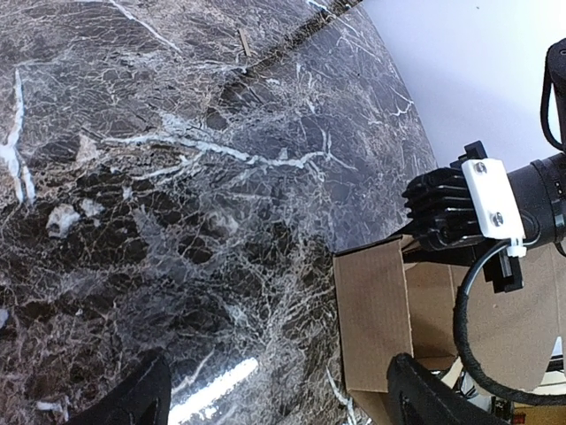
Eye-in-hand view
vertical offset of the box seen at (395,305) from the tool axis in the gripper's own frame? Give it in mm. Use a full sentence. The up/down offset of the box seen at (395,305) from the tool axis, in the gripper frame, is 46 millimetres down.
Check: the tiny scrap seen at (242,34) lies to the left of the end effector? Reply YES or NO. YES
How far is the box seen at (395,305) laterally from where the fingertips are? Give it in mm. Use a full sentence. Laterally, the box seen at (395,305) lies away from the gripper tips by 78 millimetres to the right.
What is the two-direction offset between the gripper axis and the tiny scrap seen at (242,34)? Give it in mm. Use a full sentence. The alignment correction needed for the tiny scrap seen at (242,34) in the gripper's own frame is 31 millimetres to the left and 133 millimetres up.
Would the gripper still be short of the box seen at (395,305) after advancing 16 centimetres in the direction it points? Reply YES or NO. NO
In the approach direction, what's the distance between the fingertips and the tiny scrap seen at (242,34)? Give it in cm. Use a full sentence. Moving straight along its axis, the tool tip reaches the level of the tiny scrap seen at (242,34) after 20.4 centimetres.
